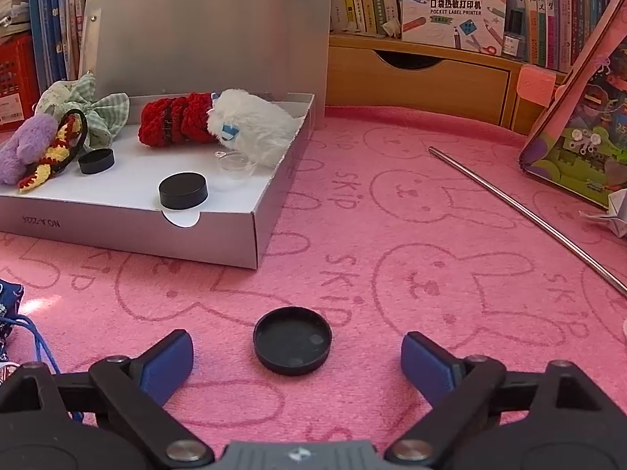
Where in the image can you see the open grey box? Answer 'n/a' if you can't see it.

(97,227)

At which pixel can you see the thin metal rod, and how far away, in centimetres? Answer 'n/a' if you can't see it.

(541,225), 23.5 cm

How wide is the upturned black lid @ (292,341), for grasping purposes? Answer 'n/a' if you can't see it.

3.3 cm

